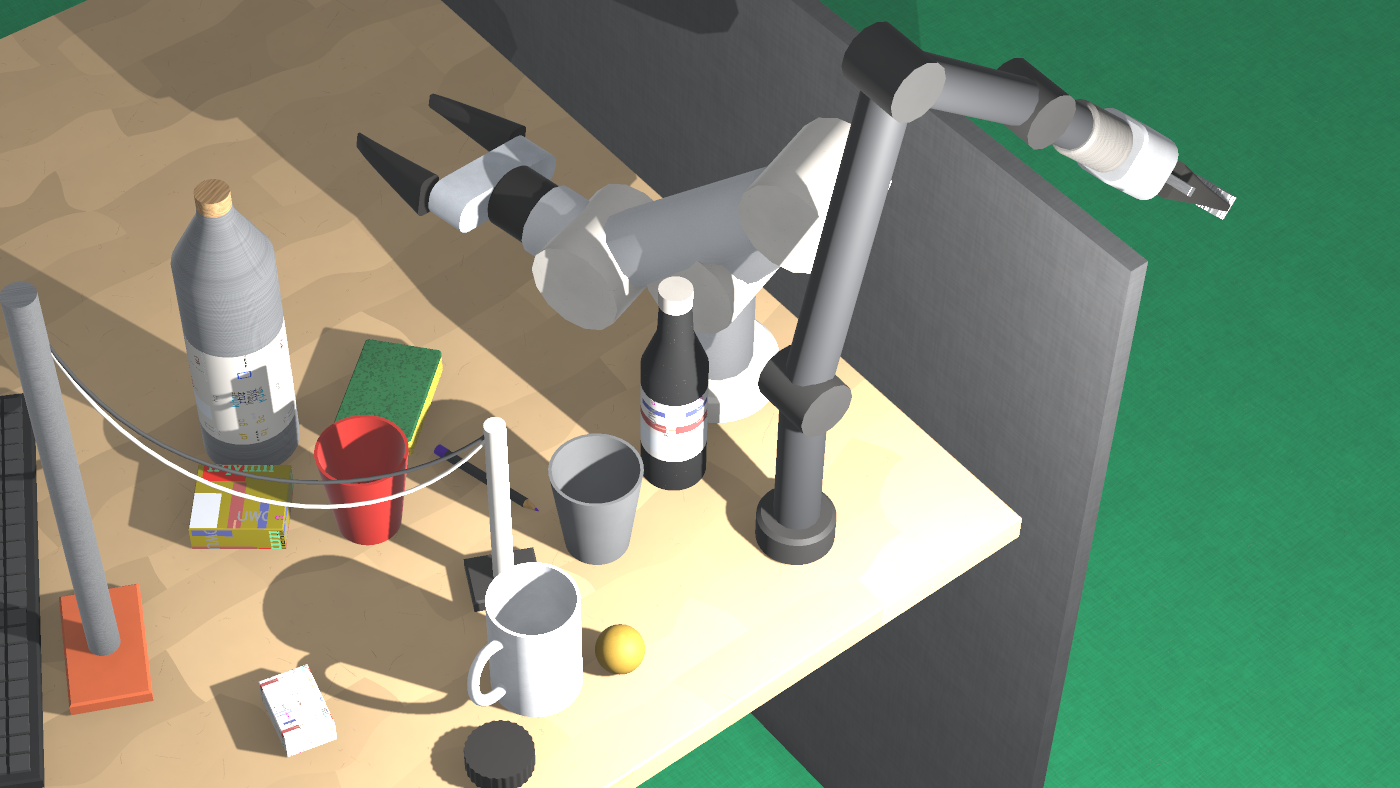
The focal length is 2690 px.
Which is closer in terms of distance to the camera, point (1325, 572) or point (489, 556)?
point (489, 556)

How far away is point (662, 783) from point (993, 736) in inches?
21.88

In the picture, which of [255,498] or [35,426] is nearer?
[35,426]

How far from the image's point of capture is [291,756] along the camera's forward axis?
2.235 meters

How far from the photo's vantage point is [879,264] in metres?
2.564

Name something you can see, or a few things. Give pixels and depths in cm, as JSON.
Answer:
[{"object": "bottle", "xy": [235, 334], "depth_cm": 230.4}, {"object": "mug", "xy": [531, 660], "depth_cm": 220.6}]

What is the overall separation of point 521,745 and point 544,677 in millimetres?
59

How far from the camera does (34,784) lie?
2203 millimetres

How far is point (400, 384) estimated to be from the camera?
2480 millimetres

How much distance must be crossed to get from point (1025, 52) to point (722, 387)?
1823mm

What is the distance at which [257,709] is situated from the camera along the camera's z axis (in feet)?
7.435

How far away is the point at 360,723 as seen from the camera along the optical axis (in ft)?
7.410

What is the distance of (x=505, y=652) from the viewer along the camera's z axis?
2.209m

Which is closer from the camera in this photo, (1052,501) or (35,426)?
(35,426)

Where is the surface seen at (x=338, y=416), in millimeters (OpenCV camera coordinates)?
(-330, 21, 2452)

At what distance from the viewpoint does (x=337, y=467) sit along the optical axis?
2379 mm

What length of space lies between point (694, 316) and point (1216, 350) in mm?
1520

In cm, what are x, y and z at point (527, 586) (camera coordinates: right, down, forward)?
(-14.5, 16.1, 225.4)
